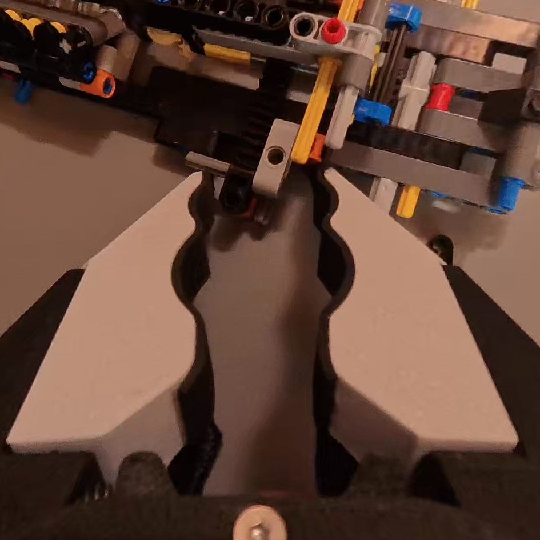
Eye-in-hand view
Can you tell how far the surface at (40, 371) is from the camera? 7.3cm
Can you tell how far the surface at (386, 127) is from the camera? 13.4cm
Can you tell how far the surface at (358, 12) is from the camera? 12.2cm
